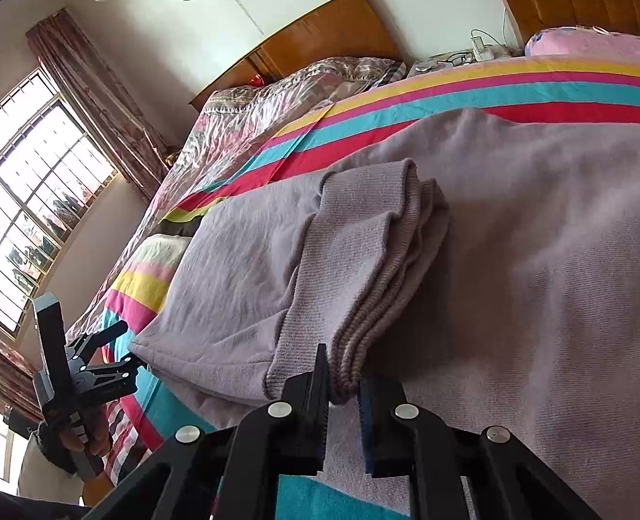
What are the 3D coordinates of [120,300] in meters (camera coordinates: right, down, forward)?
(-0.382, 0.069, 0.463)

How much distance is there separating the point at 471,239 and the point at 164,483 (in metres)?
0.17

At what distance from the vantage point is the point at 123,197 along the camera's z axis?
190.1 cm

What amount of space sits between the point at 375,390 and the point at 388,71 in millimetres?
1400

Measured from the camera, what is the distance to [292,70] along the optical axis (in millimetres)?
1460

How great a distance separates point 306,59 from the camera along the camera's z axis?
1365 millimetres

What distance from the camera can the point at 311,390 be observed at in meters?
0.09

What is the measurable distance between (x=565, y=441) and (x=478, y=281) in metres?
0.09

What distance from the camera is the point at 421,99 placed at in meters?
0.31

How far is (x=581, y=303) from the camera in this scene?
8.9cm

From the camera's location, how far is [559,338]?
0.09 metres

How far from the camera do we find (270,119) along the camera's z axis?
4.256ft

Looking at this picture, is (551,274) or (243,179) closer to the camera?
(551,274)

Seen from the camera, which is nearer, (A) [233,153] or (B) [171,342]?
(B) [171,342]

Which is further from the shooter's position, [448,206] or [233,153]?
[233,153]

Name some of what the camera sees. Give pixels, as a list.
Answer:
- barred window (19, 214)

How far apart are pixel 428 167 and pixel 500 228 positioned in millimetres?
85

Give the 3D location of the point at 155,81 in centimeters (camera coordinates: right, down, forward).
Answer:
(-137.4, -148.4, 181.7)
